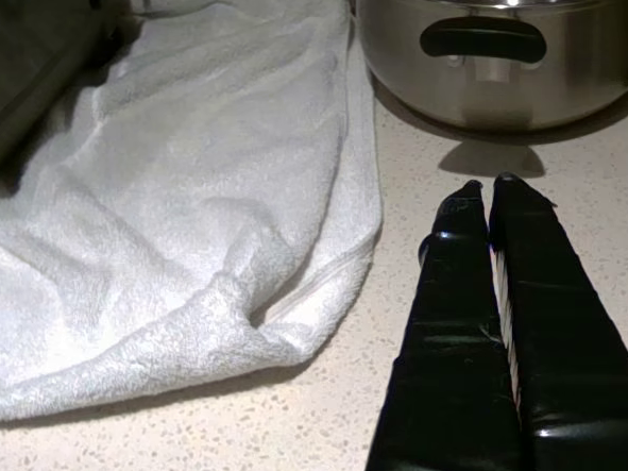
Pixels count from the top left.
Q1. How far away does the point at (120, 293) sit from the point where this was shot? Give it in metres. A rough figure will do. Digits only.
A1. 0.44

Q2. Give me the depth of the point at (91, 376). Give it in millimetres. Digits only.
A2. 378

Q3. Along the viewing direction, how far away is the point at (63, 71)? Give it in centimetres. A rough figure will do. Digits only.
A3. 58

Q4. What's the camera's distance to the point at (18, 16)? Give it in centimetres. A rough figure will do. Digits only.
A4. 51

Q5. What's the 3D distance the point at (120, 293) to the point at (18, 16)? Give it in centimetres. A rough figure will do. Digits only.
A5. 22

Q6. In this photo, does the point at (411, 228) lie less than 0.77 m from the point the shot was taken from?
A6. Yes.

